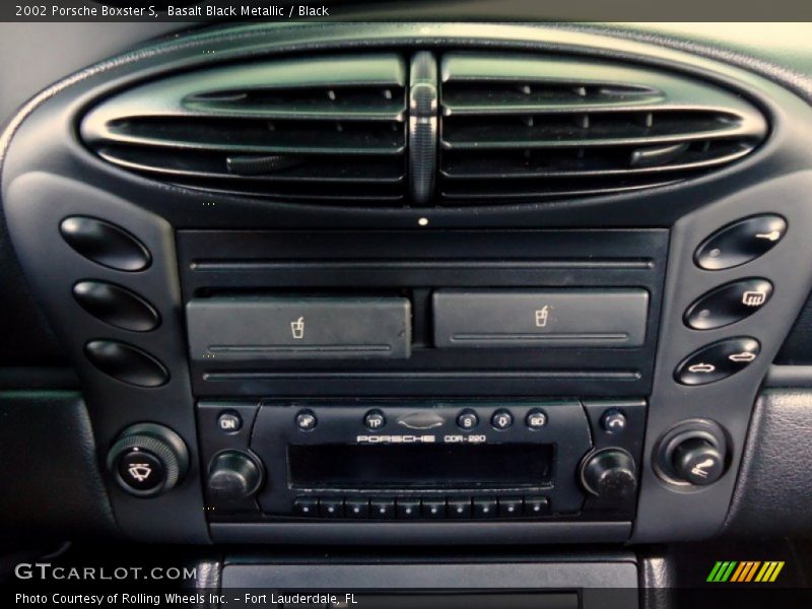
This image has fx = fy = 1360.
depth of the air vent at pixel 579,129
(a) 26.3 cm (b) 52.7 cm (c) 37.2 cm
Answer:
(b) 52.7 cm
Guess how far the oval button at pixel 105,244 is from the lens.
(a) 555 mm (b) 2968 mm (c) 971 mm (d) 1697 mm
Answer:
(a) 555 mm
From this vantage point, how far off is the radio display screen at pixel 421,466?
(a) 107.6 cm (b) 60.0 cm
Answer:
(b) 60.0 cm
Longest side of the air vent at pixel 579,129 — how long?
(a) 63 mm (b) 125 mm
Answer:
(b) 125 mm
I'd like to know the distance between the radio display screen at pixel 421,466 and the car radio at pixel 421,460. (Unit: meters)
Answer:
0.003 m.
